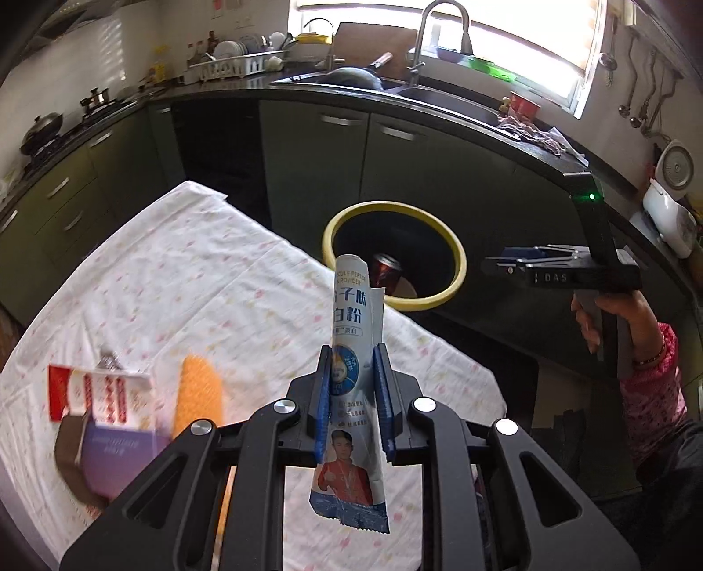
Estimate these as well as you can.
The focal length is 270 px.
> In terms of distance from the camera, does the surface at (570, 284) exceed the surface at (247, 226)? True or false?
False
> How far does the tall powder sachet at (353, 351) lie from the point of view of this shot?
Roughly 104 millimeters
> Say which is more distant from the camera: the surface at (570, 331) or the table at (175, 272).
The surface at (570, 331)
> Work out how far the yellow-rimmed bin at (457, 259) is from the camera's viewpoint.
Roughly 422 millimeters
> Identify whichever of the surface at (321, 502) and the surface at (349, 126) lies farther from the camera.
The surface at (349, 126)
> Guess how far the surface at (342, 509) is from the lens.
Roughly 85 millimeters
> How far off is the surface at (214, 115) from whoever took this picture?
Roughly 804 millimeters
